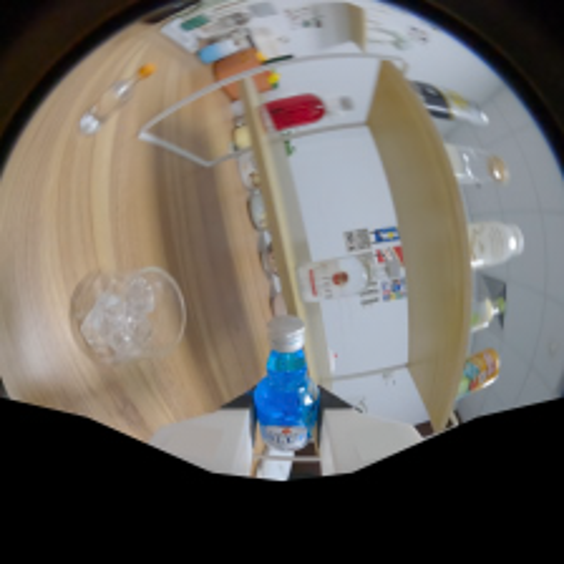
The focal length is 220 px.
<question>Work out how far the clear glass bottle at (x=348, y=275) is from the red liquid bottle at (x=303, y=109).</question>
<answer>around 17.2 centimetres</answer>
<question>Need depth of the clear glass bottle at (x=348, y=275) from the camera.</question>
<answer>around 18.8 centimetres</answer>
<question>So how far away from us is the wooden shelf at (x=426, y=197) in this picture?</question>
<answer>around 19.1 centimetres</answer>
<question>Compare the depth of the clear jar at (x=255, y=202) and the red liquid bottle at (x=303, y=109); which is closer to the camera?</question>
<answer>the red liquid bottle</answer>
